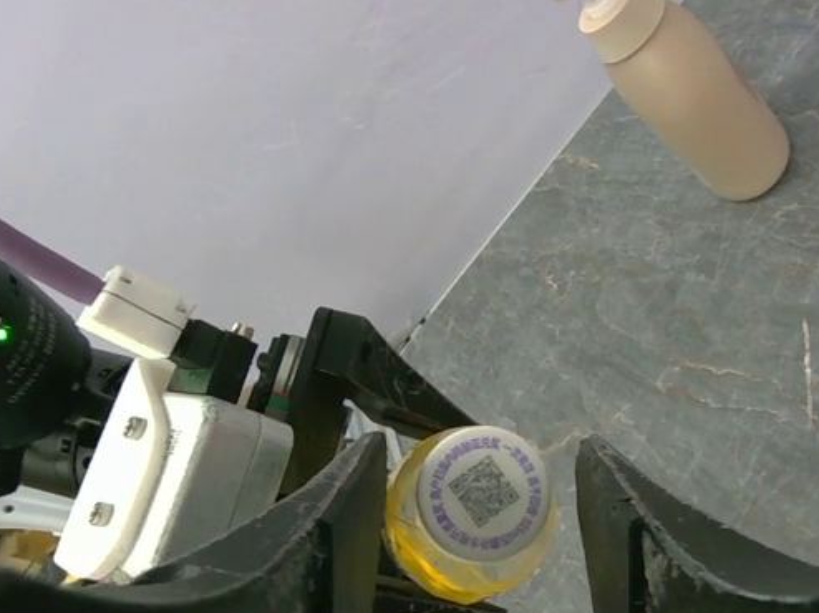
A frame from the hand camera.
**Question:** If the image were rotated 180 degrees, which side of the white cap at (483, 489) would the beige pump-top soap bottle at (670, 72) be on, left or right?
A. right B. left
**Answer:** B. left

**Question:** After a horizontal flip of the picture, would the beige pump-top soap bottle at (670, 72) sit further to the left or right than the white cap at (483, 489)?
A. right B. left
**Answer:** B. left

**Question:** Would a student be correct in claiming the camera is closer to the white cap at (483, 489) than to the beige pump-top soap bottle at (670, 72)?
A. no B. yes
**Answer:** B. yes

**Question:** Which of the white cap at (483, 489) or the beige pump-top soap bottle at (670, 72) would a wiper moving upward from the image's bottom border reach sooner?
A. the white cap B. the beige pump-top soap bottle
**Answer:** A. the white cap

